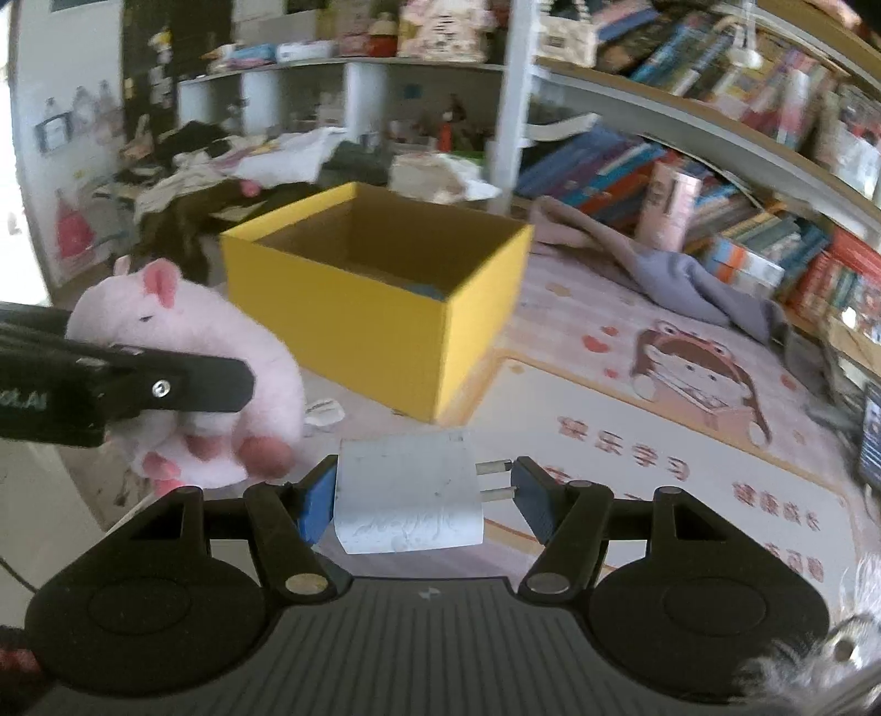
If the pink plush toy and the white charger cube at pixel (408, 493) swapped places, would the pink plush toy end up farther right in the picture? Yes
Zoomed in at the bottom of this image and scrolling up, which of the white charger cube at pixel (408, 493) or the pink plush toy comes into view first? The white charger cube
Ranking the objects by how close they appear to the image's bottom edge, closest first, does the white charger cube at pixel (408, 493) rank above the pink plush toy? Yes
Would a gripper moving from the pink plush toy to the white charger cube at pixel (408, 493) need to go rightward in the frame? Yes
